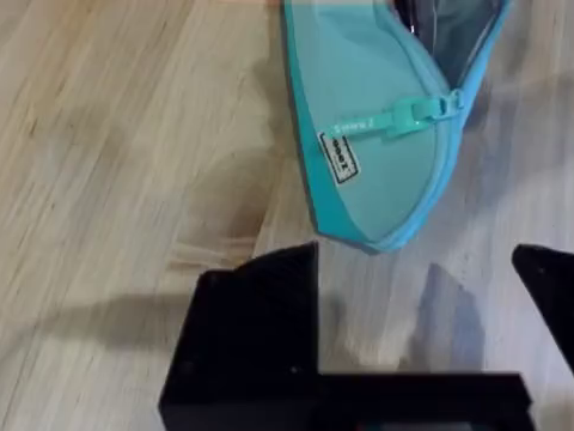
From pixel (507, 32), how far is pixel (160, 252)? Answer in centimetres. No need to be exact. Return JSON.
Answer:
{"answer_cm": 32}
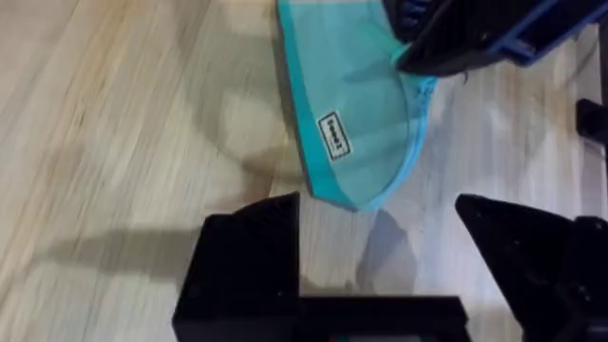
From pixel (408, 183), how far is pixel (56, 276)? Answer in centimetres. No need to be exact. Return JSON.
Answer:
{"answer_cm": 28}
